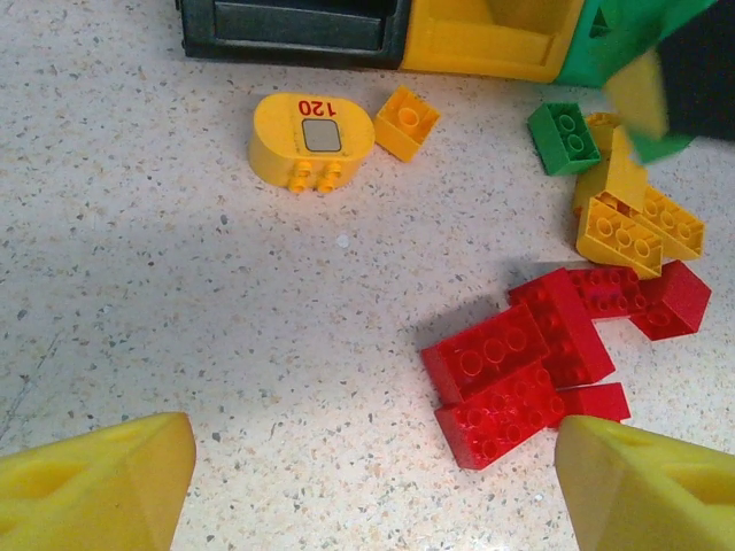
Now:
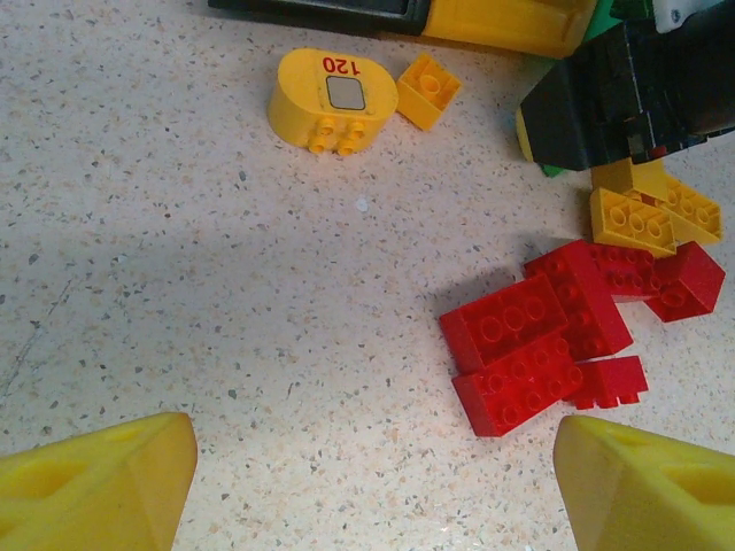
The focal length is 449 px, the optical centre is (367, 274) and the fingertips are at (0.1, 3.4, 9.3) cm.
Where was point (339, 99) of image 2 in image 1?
[315, 142]
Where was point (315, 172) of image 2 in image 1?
[296, 211]
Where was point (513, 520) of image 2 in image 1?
[497, 549]
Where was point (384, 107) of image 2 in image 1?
[360, 147]
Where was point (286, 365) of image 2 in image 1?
[269, 406]
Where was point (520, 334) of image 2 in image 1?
[501, 366]
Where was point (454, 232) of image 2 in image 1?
[436, 263]
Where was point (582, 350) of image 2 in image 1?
[564, 379]
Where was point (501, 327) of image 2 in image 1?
[481, 361]
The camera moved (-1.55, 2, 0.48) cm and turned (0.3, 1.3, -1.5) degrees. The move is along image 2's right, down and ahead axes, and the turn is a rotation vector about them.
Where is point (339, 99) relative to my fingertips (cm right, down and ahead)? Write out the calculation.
In image 1: (315, 142)
Lens distortion: small
Corrected for the turn = (315, 142) rotated by (-0.3, -1.3, 1.5) degrees = (308, 143)
Parallax in y = 143 − 99 = 44 px
Pixels from centre = 143 − 274 = -131 px
Depth = (focal length × move down − pixels from centre × move ahead) / parallax = (449 × 2 − (-131) × 0.48) / 44 = (898 − (-62.88)) / 44 = 960.88 / 44 = 21.8 cm
Right of the camera = (x − centre x) × depth / focal length = (339 − 367) × 21.8 / 449 = -1.4 cm
Down from the camera = (y − centre y) × depth / focal length = (99 − 274) × 21.8 / 449 = -8.5 cm
From the fingertips = (right, down, depth) − fingertips = (-1.4, -8.5, 21.8) − (0.1, 3.4, 9.3) = (-1.5, -11.9, 12.5) cm
Between the fingers? no
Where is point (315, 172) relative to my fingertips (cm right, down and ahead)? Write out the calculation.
In image 1: (296, 211)
Lens distortion: small
Corrected for the turn = (296, 211) rotated by (-0.3, -1.3, 1.5) degrees = (287, 211)
Parallax in y = 211 − 172 = 39 px
Pixels from centre = 211 − 274 = -63 px
Depth = (focal length × move down − pixels from centre × move ahead) / parallax = (449 × 2 − (-63) × 0.48) / 39 = (898 − (-30.24)) / 39 = 928.24 / 39 = 23.8 cm
Right of the camera = (x − centre x) × depth / focal length = (315 − 367) × 23.8 / 449 = -2.8 cm
Down from the camera = (y − centre y) × depth / focal length = (172 − 274) × 23.8 / 449 = -5.4 cm
From the fingertips = (right, down, depth) − fingertips = (-2.8, -5.4, 23.8) − (0.1, 3.4, 9.3) = (-2.9, -8.8, 14.5) cm
Between the fingers? no
